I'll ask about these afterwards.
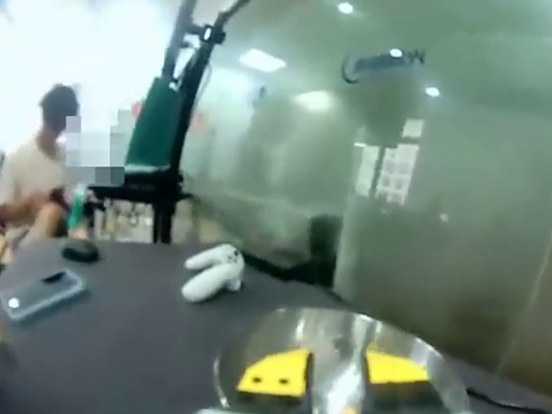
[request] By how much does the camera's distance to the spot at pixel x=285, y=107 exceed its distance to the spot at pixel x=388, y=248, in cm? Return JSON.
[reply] {"estimate_cm": 35.6}
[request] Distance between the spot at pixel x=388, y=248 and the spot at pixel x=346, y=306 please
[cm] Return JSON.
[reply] {"estimate_cm": 14.2}
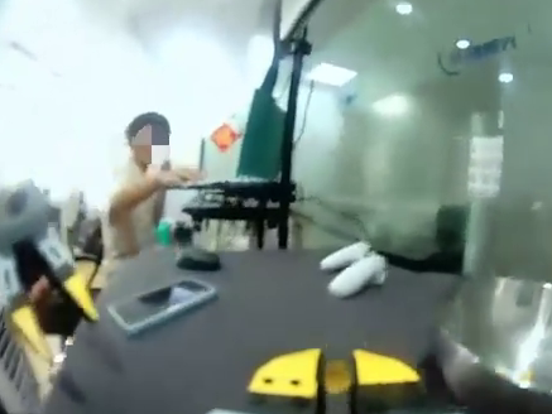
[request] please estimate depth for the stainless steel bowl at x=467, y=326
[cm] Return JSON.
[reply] {"estimate_cm": 18.8}
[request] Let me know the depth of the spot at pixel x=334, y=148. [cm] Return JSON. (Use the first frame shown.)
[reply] {"estimate_cm": 62.4}
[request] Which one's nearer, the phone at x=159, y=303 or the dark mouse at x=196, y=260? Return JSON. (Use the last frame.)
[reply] {"estimate": "phone"}
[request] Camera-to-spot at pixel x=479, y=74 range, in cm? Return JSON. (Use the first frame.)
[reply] {"estimate_cm": 32.0}
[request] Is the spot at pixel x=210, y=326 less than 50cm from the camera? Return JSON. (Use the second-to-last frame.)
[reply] {"estimate": true}
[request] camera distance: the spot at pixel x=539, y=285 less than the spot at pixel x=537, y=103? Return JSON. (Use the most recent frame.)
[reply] {"estimate": true}
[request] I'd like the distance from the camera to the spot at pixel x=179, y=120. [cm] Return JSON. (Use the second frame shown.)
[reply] {"estimate_cm": 382.6}
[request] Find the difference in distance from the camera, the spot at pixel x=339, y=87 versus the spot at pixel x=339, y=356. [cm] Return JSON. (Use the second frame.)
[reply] {"estimate_cm": 87.4}
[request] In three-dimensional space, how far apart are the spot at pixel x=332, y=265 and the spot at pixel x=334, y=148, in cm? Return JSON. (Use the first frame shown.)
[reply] {"estimate_cm": 28.5}
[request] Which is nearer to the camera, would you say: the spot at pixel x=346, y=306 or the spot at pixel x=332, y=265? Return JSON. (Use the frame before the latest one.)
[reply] {"estimate": "spot at pixel x=346, y=306"}
